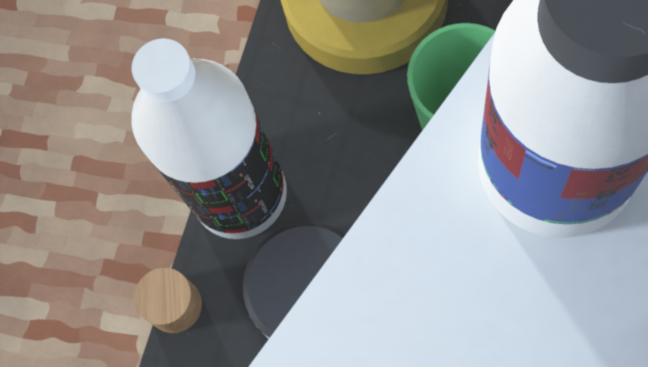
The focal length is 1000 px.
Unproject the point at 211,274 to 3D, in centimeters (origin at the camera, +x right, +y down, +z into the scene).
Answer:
(-7.9, 6.4, 70.0)

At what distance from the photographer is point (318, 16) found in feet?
2.343

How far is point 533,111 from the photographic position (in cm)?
22.3

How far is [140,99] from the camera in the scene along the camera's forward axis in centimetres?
55.3

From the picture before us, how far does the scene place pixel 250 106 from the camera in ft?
1.884

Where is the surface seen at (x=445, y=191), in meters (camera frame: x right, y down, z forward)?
(0.036, 0.002, 0.301)

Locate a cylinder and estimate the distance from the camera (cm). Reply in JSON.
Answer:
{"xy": [167, 300], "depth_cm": 66.3}

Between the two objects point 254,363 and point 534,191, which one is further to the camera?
point 254,363

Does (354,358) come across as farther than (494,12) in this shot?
No

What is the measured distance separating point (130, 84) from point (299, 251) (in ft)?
0.649

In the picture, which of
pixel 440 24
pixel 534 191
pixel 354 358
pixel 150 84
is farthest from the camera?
pixel 440 24

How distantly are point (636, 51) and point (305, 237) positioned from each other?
0.480 meters

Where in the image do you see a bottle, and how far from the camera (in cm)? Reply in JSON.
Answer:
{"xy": [206, 140], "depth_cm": 55.0}

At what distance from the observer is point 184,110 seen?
0.532 metres

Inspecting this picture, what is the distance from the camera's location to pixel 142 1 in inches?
30.47

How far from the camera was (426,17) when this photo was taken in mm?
705

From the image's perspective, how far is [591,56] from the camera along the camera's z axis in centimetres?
19.8

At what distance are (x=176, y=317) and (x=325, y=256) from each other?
0.106 m

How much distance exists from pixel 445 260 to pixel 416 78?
35.1 cm
